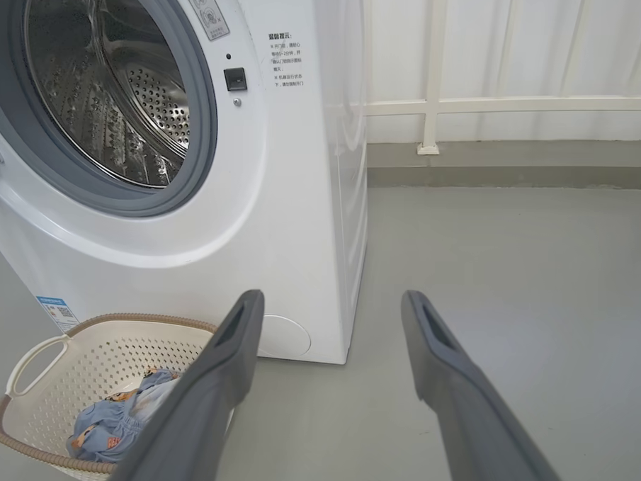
pixel <80, 284> z-depth:
22 inches.
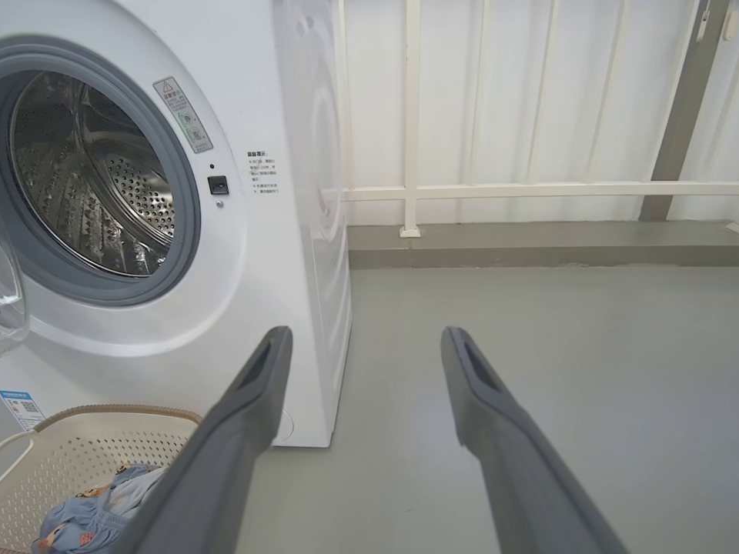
pixel <371, 171> z-depth:
48 inches.
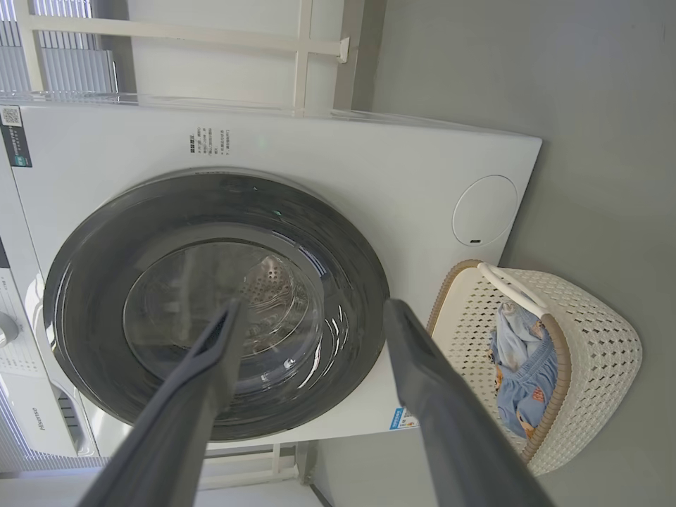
pixel <293, 470> z-depth:
75 inches.
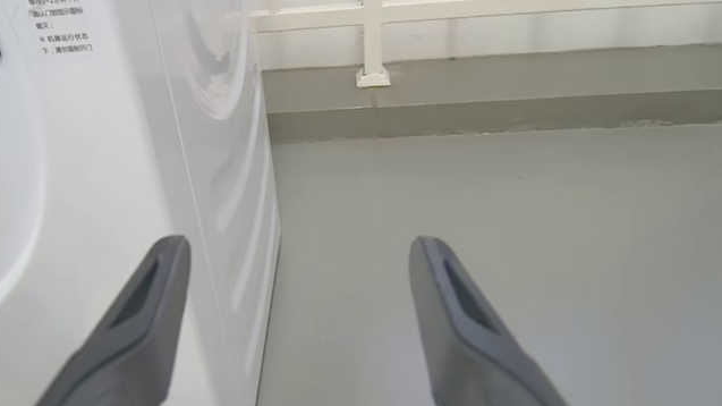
pixel <508, 262> z-depth:
31 inches.
